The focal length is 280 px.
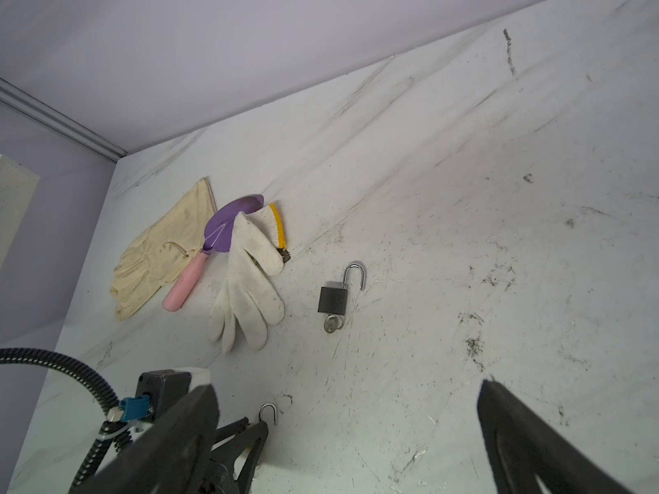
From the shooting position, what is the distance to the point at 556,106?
0.913 feet

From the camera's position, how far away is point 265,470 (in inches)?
12.32

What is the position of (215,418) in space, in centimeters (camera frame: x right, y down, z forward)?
(-3.9, 5.5, 9.9)

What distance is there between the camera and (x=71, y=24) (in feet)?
1.443

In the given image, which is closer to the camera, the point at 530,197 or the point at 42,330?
the point at 530,197

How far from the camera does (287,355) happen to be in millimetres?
340

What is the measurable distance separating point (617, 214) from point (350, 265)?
25.5 cm

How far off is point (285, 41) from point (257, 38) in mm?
43

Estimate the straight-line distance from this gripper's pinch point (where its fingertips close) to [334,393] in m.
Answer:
0.229

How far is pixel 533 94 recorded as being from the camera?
29.2 cm

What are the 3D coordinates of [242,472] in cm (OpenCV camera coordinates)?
(-8.4, 20.8, 28.5)

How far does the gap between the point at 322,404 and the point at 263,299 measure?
0.141 m

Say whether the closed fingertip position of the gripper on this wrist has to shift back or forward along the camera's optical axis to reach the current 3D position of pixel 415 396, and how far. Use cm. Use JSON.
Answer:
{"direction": "forward", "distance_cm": 17.0}

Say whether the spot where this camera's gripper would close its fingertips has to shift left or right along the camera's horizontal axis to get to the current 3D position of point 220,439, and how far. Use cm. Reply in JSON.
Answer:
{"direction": "left", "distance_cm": 11.1}

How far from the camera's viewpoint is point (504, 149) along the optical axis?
0.954 feet

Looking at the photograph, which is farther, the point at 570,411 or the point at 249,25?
the point at 249,25

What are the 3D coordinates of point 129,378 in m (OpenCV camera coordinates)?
(-0.309, 0.191, 0.456)

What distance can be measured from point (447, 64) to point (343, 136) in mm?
163

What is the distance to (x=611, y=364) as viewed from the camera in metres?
0.209

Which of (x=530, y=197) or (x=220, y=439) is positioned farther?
(x=220, y=439)

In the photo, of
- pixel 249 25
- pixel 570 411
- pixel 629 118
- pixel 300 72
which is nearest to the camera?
pixel 570 411

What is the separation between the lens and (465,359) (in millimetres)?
255

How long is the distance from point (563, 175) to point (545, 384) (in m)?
0.183

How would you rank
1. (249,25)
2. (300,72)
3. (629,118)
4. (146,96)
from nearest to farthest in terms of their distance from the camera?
1. (629,118)
2. (249,25)
3. (300,72)
4. (146,96)

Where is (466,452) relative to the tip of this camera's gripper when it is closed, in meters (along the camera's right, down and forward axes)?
(0.113, 0.117, 0.140)

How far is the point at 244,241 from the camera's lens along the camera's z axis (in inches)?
15.31

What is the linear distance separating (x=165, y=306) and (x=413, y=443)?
37.5 cm
